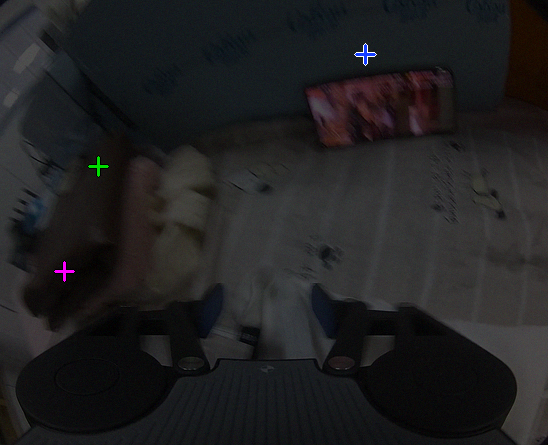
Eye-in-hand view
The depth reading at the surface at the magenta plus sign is 0.180 metres.
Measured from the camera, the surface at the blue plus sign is 0.186 metres away.
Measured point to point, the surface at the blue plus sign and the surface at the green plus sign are 0.298 metres apart.
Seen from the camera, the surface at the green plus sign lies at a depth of 0.232 metres.
